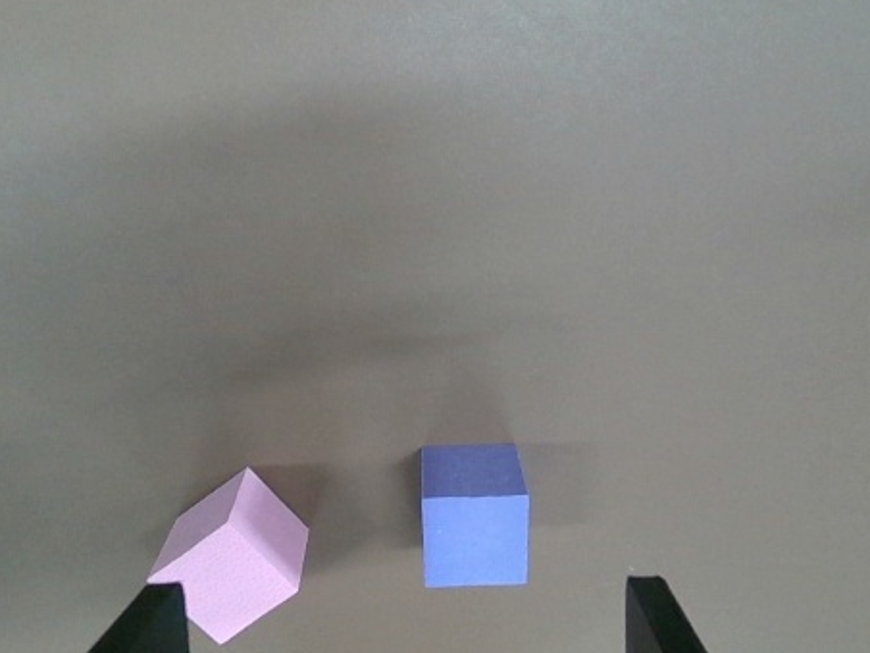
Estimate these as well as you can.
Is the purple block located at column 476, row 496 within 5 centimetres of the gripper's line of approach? No
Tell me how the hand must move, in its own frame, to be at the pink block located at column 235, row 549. Left: 10.9 centimetres, down: 9.5 centimetres and forward: 23.8 centimetres
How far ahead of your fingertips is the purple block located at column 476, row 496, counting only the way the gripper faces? 24.3 centimetres
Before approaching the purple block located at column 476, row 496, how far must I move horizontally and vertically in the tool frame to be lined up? Right: 2.4 centimetres and down: 6.6 centimetres
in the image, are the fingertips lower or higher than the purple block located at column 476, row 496 Lower
